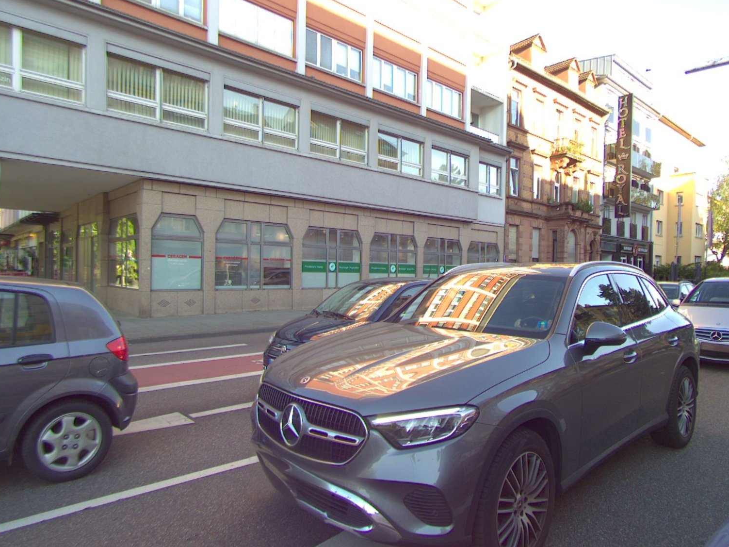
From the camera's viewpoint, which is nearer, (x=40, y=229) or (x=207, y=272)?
(x=207, y=272)

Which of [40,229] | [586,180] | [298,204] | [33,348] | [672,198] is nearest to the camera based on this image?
[33,348]

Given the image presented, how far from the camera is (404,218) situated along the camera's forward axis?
21.6 metres

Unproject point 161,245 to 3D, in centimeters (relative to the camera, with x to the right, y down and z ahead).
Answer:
(-614, -82, 1452)

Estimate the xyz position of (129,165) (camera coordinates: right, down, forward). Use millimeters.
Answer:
(-6604, -2901, 13444)

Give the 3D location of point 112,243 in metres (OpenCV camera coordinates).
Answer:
(-9.06, -1.03, 17.25)

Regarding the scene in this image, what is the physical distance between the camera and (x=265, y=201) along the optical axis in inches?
661

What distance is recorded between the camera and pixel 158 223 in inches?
571

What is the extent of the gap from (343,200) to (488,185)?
10542 mm

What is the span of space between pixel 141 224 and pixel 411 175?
1141 centimetres

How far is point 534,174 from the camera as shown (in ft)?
95.3

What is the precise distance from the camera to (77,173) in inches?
537

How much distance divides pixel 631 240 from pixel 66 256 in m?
39.5

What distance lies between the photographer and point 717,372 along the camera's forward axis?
768 cm

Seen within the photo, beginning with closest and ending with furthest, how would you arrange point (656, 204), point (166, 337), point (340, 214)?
point (166, 337)
point (340, 214)
point (656, 204)

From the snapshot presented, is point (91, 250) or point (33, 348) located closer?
point (33, 348)

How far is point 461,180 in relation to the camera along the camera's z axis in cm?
2449

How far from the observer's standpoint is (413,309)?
4.23 metres

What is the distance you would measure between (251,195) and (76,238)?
9.06m

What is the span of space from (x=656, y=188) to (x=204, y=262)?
42050mm

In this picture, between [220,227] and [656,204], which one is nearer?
[220,227]

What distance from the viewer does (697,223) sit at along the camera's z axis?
1757 inches

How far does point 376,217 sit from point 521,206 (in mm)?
11559
